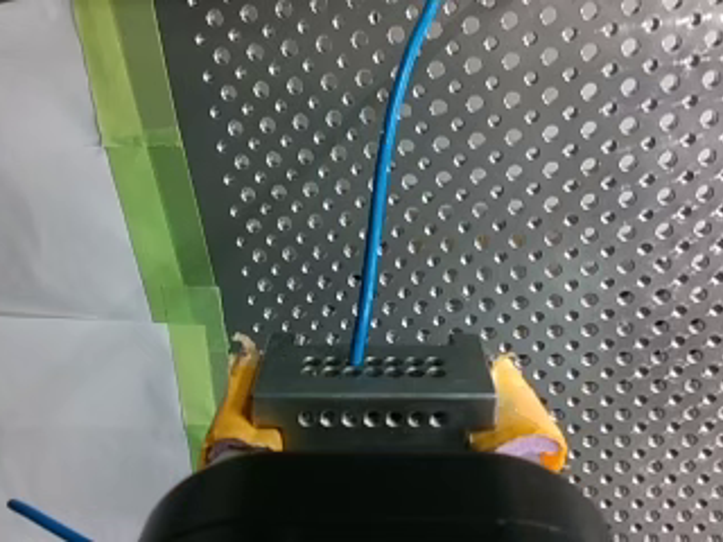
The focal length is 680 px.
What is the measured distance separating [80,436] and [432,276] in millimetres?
306

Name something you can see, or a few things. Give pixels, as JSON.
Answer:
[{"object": "connector", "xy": [371, 396]}]

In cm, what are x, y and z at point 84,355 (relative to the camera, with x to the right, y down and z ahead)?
(-19.8, 6.1, 48.7)

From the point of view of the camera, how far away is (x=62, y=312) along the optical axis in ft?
1.56

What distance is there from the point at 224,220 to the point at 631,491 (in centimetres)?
32.0

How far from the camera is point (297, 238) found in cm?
42.3

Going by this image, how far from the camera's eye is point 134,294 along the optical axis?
457 mm

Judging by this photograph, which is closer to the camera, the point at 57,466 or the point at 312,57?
the point at 312,57

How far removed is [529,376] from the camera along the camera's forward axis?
0.43m

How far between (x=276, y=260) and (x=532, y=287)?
159 mm

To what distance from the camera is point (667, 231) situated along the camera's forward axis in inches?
15.32

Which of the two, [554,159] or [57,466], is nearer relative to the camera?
[554,159]

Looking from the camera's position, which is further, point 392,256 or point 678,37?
point 392,256

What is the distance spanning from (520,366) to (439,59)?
0.19m

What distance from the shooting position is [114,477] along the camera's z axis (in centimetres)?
53.1

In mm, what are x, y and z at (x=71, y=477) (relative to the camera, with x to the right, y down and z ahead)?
(-233, 166, 543)

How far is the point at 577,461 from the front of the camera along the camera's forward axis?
17.61 inches

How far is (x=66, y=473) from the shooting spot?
54.2cm
